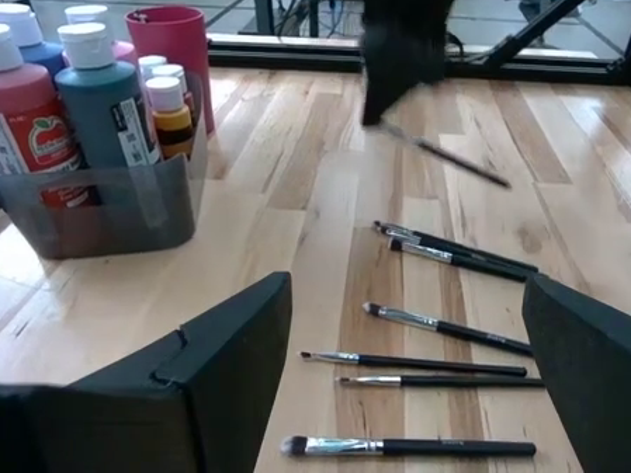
If the lens is focused on the dark handle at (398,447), should I tell the photographer to turn the focus nearer or farther to sharpen the red cup?
A) nearer
B) farther
B) farther
Suppose a radar at the camera lens pinged once. Would the echo off the red cup arrive before the echo off the dark handle?
A) no
B) yes
A) no
If the red cup were knocked straight sideways toward the closer of the photo's left and right edges, which edge would it head for, right or left?
A) right
B) left
B) left
Which side of the dark handle, left or right from the camera's view, can a gripper come in from sideways with no risk of bumping the red cup?
A) right
B) left
A) right
To drag a selection box from the center of the dark handle to the center of the red cup in top-origin pixel coordinates, would the y displacement be positive or negative?
A) positive
B) negative
B) negative
A curtain is raised over the photo from its bottom edge. Which of the red cup or the dark handle gets covered first?
A) the dark handle
B) the red cup
A) the dark handle
